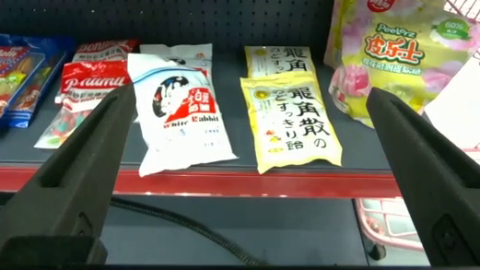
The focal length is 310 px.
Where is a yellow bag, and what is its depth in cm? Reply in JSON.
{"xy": [296, 140], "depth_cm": 41.8}
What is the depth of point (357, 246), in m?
0.690
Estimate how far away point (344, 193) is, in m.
0.421
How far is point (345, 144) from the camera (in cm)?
44.4
